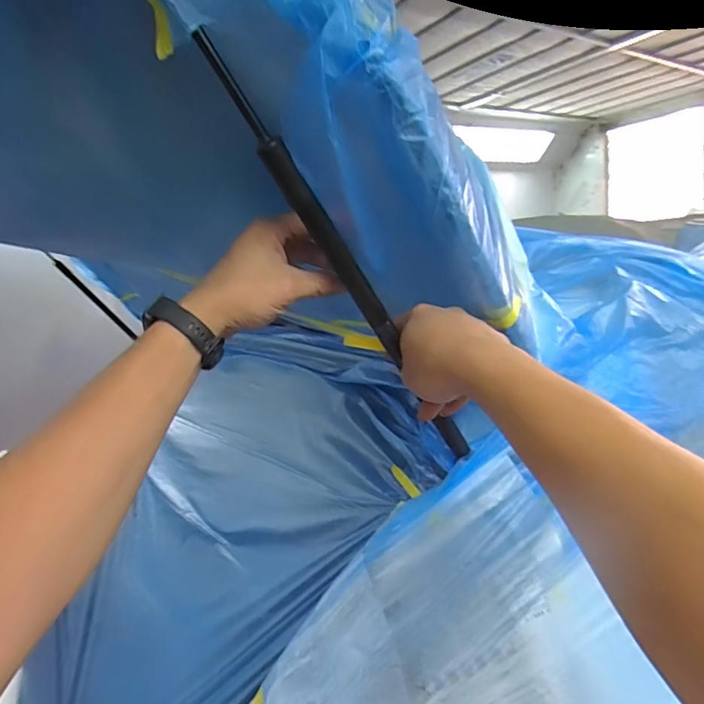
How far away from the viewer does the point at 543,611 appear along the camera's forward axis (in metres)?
0.392

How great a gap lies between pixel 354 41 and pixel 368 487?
1.450 ft

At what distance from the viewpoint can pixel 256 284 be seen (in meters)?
0.360

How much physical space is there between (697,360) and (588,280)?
0.500 ft

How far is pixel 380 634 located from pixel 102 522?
239mm

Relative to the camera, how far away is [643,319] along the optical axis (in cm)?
53.4

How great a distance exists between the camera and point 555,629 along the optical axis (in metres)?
0.386

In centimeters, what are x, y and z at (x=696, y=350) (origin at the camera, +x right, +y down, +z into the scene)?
(40.5, -0.2, 57.9)

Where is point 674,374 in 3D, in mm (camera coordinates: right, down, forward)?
(360, 26, 551)

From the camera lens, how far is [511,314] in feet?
1.311

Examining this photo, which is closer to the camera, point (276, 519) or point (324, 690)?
point (324, 690)

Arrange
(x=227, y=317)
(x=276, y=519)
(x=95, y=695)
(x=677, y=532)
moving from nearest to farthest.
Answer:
(x=677, y=532) < (x=227, y=317) < (x=276, y=519) < (x=95, y=695)

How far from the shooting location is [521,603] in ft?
1.293

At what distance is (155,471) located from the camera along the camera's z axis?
3.460ft

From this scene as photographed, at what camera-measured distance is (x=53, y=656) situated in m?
0.985

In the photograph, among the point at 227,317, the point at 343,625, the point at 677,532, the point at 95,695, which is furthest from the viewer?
the point at 95,695

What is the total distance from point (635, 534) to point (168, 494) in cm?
95.3

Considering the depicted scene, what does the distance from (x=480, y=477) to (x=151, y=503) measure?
79.9 cm

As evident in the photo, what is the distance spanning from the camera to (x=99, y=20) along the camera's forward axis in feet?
1.376

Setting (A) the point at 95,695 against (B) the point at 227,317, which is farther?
(A) the point at 95,695

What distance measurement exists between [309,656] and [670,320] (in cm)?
51.7

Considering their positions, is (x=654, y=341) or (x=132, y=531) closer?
(x=654, y=341)

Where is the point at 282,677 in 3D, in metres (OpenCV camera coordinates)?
(-0.060, 0.282, 0.427)
